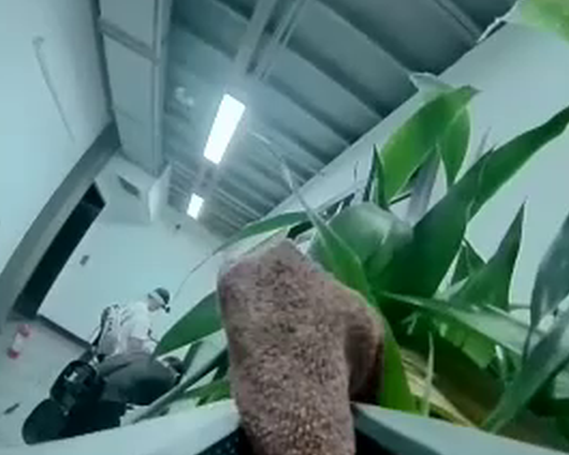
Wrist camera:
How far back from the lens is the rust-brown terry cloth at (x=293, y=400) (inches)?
2.9 in

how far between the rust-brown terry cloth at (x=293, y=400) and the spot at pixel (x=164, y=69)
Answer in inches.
121.5 in

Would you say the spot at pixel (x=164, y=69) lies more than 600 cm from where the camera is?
no

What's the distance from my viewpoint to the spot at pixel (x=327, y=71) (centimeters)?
218.8 cm

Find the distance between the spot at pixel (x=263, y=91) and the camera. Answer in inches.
102.8 in

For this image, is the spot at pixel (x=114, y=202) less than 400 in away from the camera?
yes

